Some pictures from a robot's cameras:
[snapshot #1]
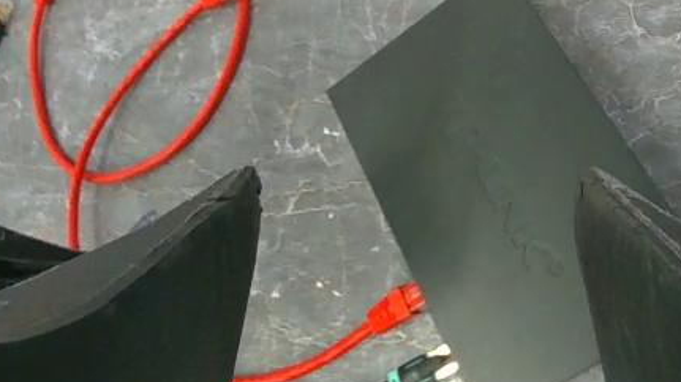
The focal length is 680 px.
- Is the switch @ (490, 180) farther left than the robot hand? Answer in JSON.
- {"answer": false}
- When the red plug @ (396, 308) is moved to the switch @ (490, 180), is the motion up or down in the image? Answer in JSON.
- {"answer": "up"}
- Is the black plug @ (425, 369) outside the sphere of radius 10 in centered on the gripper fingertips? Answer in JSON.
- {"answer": false}
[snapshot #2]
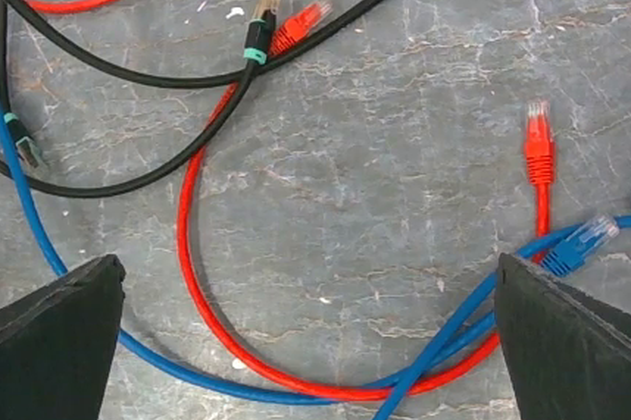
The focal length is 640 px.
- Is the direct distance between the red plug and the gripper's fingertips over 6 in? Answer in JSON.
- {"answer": true}
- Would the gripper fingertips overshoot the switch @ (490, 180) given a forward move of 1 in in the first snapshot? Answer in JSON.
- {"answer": false}
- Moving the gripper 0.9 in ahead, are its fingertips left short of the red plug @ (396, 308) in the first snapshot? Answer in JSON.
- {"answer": true}
